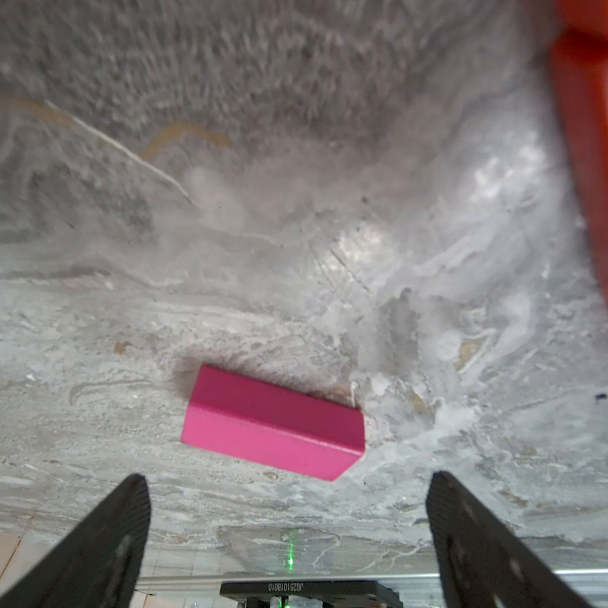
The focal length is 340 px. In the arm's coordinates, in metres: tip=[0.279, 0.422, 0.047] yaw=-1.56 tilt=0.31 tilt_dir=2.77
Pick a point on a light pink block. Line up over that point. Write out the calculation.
Light pink block: at (252, 421)
Spot straight below the gripper: (302, 425)
Gap right in the image ~ -0.016 m
Gap up in the image ~ 0.003 m
Image right, in the arm's axes = (cos(yaw), sin(yaw)) = (cos(-1.56), sin(-1.56)) = (0.011, -1.000)
Image up, in the arm's axes = (-sin(yaw), cos(yaw)) = (1.000, 0.011)
Move = gap right * image right + gap up * image up = -0.016 * (0.011, -1.000) + 0.003 * (1.000, 0.011) = (0.003, 0.016) m
Goal = tip + move = (0.279, 0.422) + (0.003, 0.016) = (0.282, 0.438) m
Distance to move = sqrt(0.003**2 + 0.016**2) = 0.016 m
Lined up already (within 0.02 m)? 0.016 < 0.02, so yes
